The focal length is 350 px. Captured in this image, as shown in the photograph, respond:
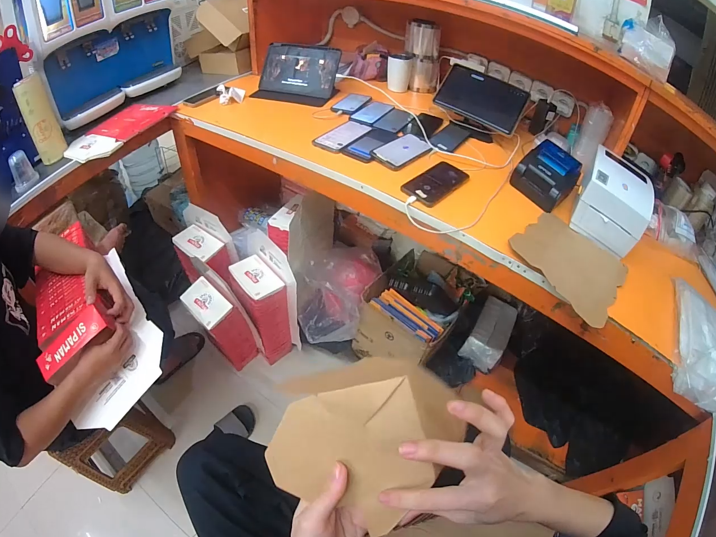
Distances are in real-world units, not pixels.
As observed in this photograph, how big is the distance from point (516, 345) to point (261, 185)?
1.293m

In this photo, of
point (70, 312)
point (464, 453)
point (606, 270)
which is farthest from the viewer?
point (606, 270)

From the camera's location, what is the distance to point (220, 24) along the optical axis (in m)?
1.015

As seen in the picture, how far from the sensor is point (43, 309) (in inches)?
20.97

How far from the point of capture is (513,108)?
84.2cm

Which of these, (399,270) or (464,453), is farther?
(399,270)

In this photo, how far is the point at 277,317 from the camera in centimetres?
118.3

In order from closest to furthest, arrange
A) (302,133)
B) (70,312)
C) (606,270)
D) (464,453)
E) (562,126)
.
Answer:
1. (464,453)
2. (70,312)
3. (606,270)
4. (302,133)
5. (562,126)

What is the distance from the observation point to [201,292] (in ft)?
3.534

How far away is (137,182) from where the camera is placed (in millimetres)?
2019

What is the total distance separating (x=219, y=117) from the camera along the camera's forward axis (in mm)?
896

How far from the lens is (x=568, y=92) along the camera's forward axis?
89.9 centimetres

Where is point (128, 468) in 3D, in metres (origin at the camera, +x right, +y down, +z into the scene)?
(-0.779, 0.704, 0.866)

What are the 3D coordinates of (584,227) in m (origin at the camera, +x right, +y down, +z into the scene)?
(0.515, -0.094, 0.662)

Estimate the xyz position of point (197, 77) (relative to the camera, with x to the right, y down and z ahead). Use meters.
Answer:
(-0.718, -0.901, 1.312)

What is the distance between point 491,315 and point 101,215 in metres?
1.920

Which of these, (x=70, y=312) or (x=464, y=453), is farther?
(x=70, y=312)

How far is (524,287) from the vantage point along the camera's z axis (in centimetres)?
62.5

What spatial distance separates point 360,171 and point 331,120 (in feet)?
0.879

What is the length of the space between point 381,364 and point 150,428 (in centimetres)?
82.7

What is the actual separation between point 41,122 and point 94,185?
0.811 m

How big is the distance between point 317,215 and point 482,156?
21.51 inches

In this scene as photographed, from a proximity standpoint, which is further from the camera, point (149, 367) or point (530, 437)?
point (530, 437)
